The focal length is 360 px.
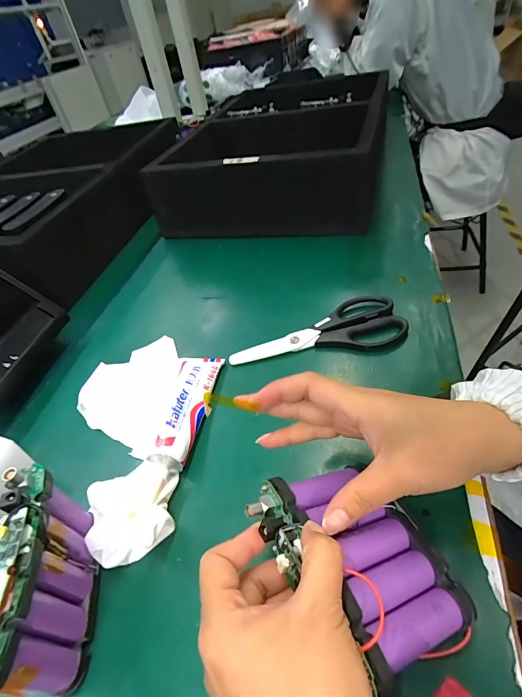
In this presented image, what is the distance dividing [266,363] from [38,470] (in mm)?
224

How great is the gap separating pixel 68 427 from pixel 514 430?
420 mm

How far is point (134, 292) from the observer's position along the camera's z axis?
0.544m

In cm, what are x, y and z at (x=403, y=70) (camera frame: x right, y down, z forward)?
(39.9, -77.8, 101.9)

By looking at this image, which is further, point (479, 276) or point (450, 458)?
point (479, 276)

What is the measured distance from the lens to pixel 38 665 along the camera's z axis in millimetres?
199

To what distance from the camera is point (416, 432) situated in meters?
0.204

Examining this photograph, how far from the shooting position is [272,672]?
14.9 cm

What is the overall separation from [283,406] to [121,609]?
0.183 m

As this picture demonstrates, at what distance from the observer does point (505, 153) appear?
114.8cm

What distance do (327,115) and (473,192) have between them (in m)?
0.729

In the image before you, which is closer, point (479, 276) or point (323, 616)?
point (323, 616)

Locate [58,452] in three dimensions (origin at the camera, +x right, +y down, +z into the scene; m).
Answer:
(-0.217, 0.112, 0.391)

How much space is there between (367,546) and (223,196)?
0.516 meters

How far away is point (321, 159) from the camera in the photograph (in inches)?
19.46

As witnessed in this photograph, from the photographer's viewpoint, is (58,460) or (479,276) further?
(479,276)

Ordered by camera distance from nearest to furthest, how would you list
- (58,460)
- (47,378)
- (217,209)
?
1. (58,460)
2. (47,378)
3. (217,209)

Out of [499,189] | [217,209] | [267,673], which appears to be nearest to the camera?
[267,673]

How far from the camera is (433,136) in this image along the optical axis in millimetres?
1168

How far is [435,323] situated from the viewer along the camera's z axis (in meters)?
0.393

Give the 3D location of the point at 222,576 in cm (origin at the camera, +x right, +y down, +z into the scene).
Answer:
(-2.0, 11.9, 19.0)

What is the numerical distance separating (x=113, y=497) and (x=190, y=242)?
1.515 feet

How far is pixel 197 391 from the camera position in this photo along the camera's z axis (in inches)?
14.20
